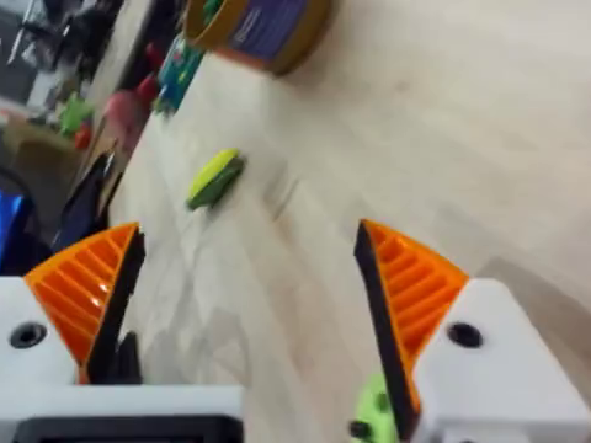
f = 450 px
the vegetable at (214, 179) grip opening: 3.8 cm.
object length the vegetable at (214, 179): 8.7 cm.
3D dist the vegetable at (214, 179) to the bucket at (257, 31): 15.8 cm.
